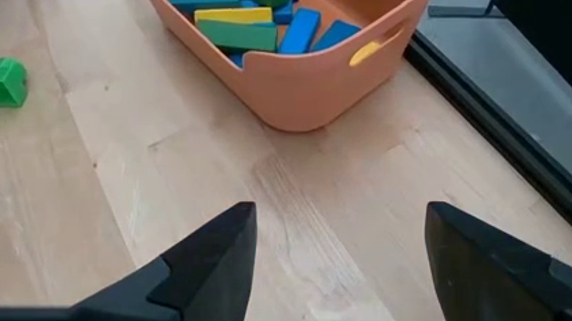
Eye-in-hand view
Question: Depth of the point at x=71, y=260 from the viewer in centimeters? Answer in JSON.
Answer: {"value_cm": 33.9}

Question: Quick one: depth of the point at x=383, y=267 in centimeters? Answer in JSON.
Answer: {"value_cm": 32.4}

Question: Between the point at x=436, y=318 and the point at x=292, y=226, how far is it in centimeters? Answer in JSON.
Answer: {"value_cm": 12.2}

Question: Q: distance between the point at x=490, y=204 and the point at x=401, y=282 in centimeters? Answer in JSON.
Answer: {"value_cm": 9.9}

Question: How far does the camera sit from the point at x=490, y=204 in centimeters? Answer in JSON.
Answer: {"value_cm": 34.4}

